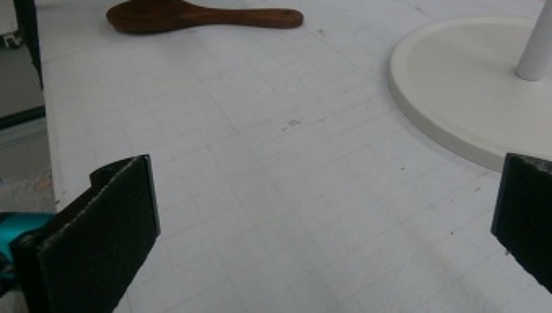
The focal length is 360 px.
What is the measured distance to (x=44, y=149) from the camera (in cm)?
123.4

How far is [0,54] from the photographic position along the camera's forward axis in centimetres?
177.3

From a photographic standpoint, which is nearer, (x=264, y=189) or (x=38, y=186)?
(x=264, y=189)

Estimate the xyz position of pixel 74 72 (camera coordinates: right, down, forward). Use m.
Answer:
(-0.186, -0.078, 0.329)

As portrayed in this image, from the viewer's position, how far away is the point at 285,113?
264 millimetres

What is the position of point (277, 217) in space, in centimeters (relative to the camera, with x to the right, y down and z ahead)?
(0.1, 3.4, 19.8)

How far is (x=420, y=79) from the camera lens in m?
0.27

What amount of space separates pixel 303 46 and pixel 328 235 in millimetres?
208

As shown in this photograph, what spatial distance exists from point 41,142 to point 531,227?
1.48m

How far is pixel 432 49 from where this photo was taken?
298 mm

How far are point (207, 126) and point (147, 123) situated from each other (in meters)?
0.05

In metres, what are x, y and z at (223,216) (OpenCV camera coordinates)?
(-0.029, 0.034, 0.202)

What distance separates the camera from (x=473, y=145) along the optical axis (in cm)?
21.3

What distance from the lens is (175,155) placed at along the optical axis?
0.24 metres

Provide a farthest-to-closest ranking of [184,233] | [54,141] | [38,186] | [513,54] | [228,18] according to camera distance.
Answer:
[228,18] → [38,186] → [513,54] → [54,141] → [184,233]

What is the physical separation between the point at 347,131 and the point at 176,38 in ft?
0.72

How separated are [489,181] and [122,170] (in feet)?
0.67

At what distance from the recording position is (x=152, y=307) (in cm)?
16.7

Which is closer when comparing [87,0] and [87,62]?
[87,62]

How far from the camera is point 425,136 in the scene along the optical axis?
0.24m

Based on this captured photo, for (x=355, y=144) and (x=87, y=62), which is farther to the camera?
(x=87, y=62)

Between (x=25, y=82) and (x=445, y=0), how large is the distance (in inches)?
68.97

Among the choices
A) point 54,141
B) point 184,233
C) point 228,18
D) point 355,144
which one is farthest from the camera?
point 228,18
